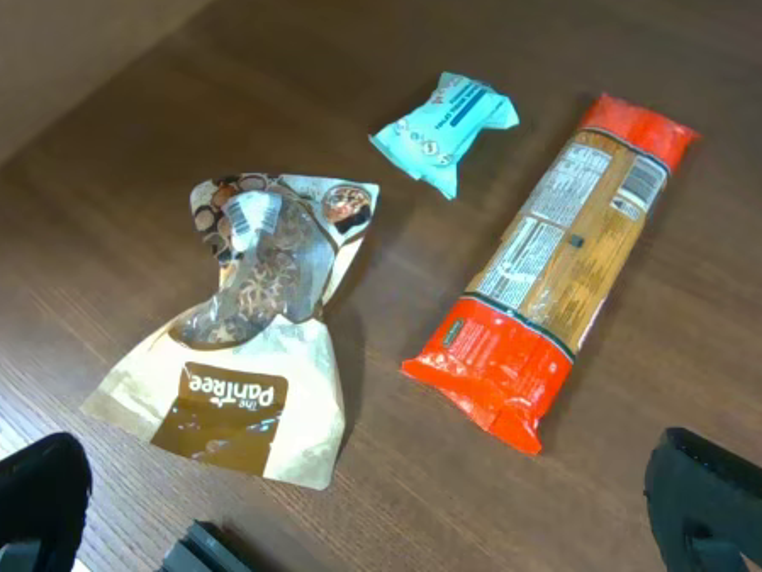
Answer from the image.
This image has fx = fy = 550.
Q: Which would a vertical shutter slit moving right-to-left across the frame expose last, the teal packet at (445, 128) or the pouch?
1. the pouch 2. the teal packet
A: 1
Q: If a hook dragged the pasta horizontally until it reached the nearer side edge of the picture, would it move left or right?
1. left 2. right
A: 2
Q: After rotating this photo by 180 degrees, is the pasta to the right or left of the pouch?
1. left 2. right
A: 1
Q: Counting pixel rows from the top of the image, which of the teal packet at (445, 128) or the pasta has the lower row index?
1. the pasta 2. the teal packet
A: 2
